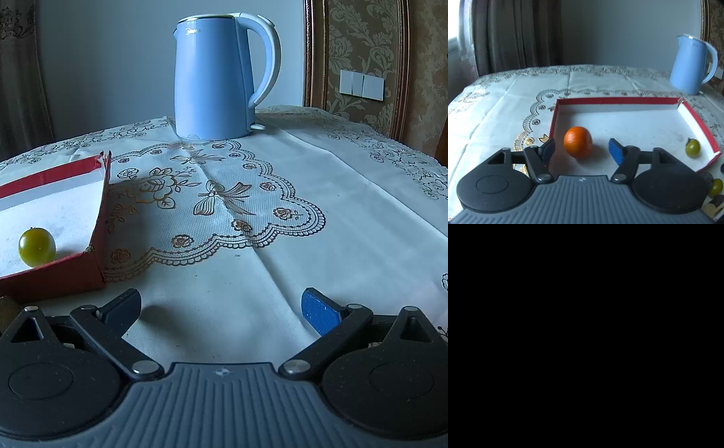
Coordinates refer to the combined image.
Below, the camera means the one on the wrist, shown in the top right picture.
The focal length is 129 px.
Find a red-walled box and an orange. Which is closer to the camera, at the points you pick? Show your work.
Red-walled box: pixel (620, 101), depth: about 26.5 cm
Orange: pixel (578, 142), depth: about 15.9 cm
Depths: 15.9 < 26.5
Closer to the camera: orange
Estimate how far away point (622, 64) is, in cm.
108.5
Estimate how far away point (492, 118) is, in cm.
25.0
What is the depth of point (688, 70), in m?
0.351
